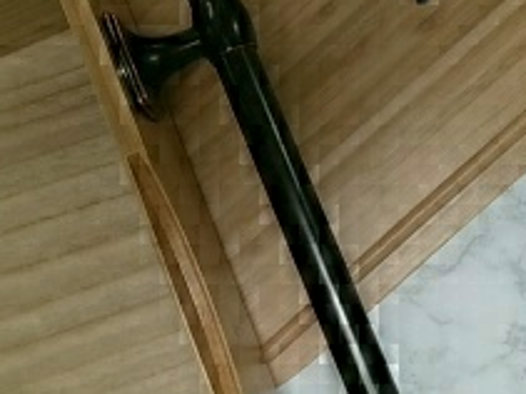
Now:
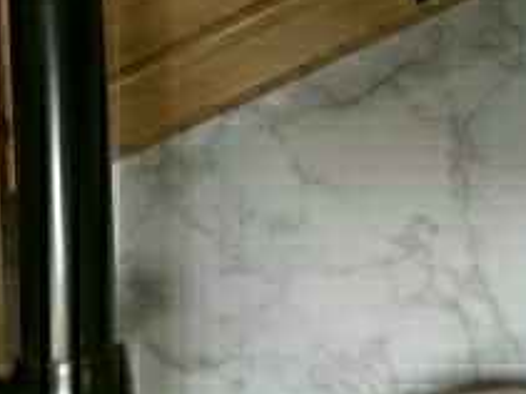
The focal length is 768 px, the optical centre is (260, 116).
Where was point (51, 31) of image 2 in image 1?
[337, 302]
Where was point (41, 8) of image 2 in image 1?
[328, 292]
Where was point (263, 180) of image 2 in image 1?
[416, 332]
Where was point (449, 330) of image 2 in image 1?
out of view
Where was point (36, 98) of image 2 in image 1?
[342, 338]
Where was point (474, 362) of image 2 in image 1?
out of view
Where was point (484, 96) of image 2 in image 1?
[523, 245]
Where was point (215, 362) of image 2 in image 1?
out of view
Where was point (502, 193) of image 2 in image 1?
out of view
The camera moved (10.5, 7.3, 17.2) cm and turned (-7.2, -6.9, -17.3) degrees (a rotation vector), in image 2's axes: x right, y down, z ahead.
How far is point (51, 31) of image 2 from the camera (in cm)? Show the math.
Same point in image 1: (337, 302)
Lens distortion: small
Without the rotation = (337, 302) rotated by (7.2, 6.9, 17.3) degrees = (383, 234)
Disparity in x = 383 − 51 = 332 px
Pixels from centre = 383 − 260 = 123 px
Depth = (focal length × move right − pixels from centre × move ahead) ÷ disparity = (768 × 10.5 − 123 × 17.2) ÷ 332 = (8064 − 2115.6) ÷ 332 = 5948.4 ÷ 332 = 17.9 cm
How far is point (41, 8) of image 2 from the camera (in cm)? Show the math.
Same point in image 1: (328, 292)
Lens distortion: small
Without the rotation = (328, 292) rotated by (7.2, 6.9, 17.3) degrees = (378, 222)
Disparity in x = 378 − 41 = 337 px
Pixels from centre = 378 − 260 = 118 px
Depth = (focal length × move right − pixels from centre × move ahead) ÷ disparity = (768 × 10.5 − 118 × 17.2) ÷ 337 = (8064 − 2029.6) ÷ 337 = 6034.4 ÷ 337 = 17.9 cm
